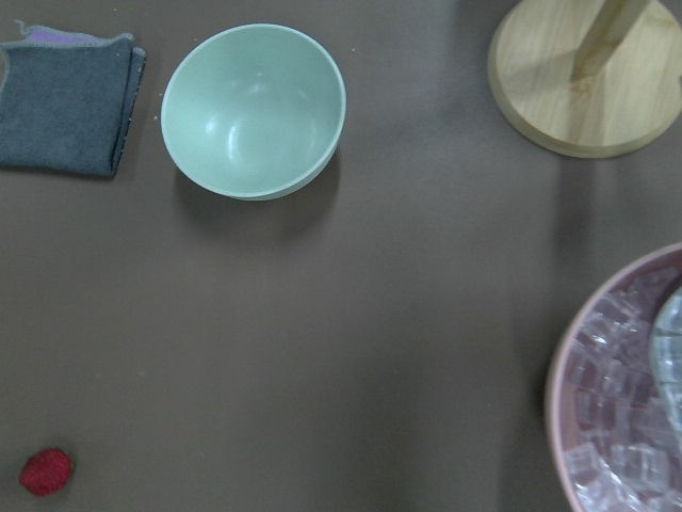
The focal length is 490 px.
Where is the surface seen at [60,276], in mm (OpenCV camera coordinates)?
(-230, 18, 401)

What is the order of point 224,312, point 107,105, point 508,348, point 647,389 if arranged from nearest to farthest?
point 647,389 → point 508,348 → point 224,312 → point 107,105

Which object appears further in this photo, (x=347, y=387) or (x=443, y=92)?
(x=443, y=92)

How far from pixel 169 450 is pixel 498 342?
253mm

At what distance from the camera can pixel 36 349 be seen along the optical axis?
0.39 meters

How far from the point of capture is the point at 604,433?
0.994 feet

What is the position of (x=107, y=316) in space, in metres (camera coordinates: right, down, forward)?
(-0.186, 0.049, 0.390)

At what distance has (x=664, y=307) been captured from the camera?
268 millimetres

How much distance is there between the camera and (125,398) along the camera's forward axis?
1.232ft

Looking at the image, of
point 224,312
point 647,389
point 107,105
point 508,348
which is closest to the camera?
point 647,389

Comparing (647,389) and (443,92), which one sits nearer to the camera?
(647,389)

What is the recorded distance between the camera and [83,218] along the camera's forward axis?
16.12 inches

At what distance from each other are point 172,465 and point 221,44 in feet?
1.03

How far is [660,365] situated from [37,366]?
430mm

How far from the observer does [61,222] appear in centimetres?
41.1

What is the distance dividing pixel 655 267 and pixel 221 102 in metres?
0.32

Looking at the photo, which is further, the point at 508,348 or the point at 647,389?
the point at 508,348

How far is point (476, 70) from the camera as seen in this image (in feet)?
1.31

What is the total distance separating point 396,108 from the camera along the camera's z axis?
0.40m

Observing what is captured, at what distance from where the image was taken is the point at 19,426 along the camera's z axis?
1.246ft

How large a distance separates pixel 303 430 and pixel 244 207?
177mm

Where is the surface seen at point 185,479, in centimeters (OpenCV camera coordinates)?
(-11.4, 16.4, 35.9)

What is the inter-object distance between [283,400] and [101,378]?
0.474 ft
